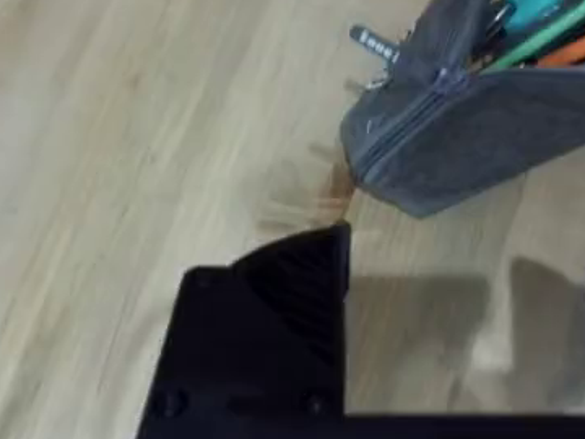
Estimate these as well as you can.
The depth of the surface at x=403, y=360 is 319 millimetres.
Taking depth into account, the surface at x=368, y=168 and the surface at x=467, y=366 are 122 millimetres apart.
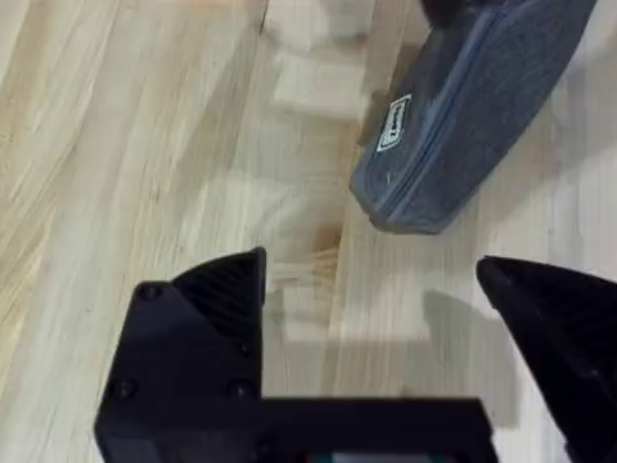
The depth of the surface at x=451, y=165 is 293 millimetres.
Taking depth into account, the surface at x=375, y=315 and the surface at x=256, y=122 are 175 millimetres apart.
